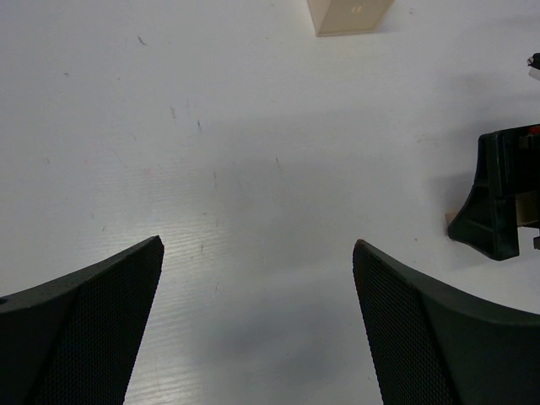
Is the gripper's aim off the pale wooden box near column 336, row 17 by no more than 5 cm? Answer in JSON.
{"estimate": false}
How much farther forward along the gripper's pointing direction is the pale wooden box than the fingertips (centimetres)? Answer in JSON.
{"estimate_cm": 29.4}
